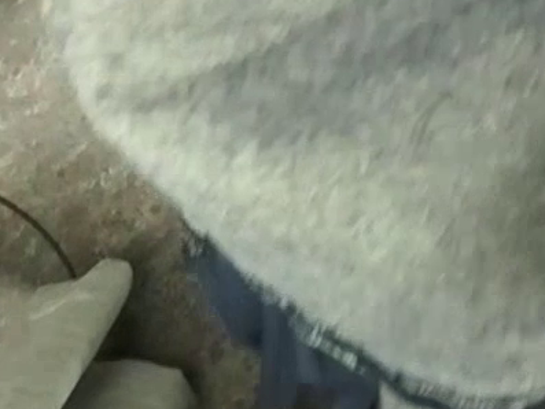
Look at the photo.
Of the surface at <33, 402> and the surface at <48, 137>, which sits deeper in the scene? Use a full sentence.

In terms of distance to the camera, between the surface at <33, 402> and the surface at <48, 137> the larger belongs to the surface at <48, 137>.

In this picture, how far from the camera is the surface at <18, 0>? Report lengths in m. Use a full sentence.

The surface at <18, 0> lies at roughly 1.34 metres from the camera.

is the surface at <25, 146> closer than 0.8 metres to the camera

No

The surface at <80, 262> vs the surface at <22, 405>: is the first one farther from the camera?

Yes

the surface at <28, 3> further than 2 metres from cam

No

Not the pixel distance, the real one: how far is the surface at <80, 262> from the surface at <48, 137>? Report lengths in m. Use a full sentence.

Going straight from the surface at <80, 262> to the surface at <48, 137> covers 0.18 metres.

